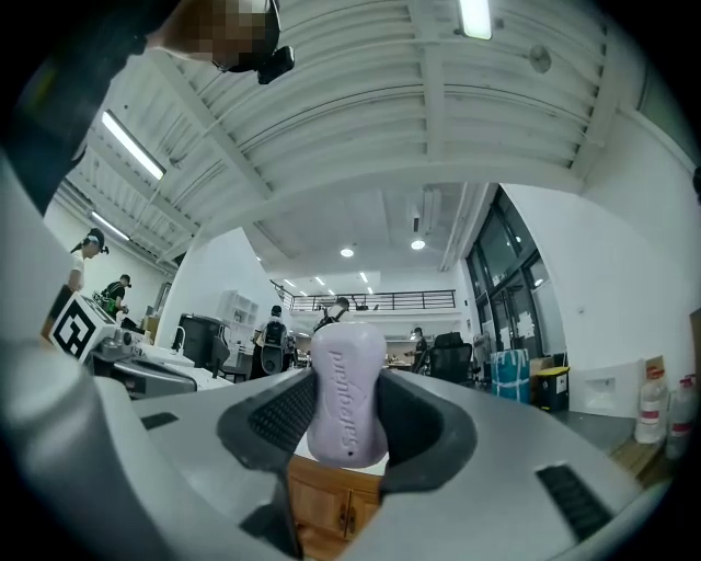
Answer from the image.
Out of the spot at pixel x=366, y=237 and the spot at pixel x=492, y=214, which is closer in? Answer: the spot at pixel x=492, y=214
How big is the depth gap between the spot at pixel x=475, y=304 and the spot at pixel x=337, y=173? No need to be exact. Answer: 3.1m
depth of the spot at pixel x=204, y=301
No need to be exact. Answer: 2.4m
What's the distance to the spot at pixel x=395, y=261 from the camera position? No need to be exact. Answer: 6.5m
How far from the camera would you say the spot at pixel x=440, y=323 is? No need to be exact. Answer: 5.7m
